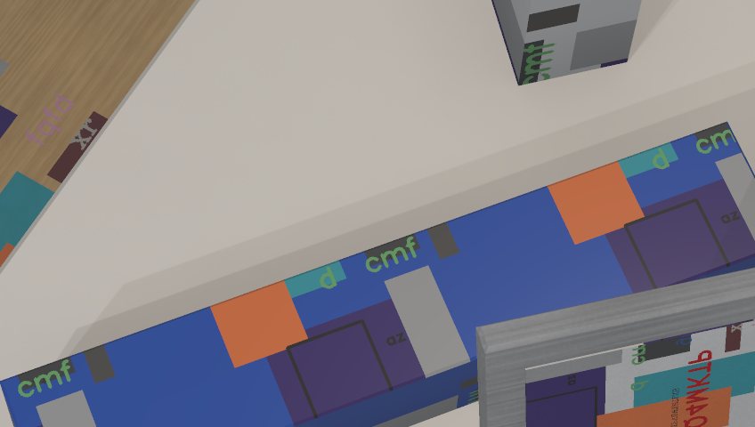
(1) How far is the surface at x=692, y=413 from where the picture was taken? No need to be exact.
Solution: About 59 centimeters
(2) How far is the surface at x=668, y=373 from where the picture was taken? No need to be exact.
Solution: About 58 centimeters
(3) How far is the surface at x=364, y=256 from where the picture was taken? No need to be exact.
Solution: About 73 centimeters
(4) How far is the surface at x=134, y=392 from where the picture was taken? No need to be exact.
Solution: About 71 centimeters
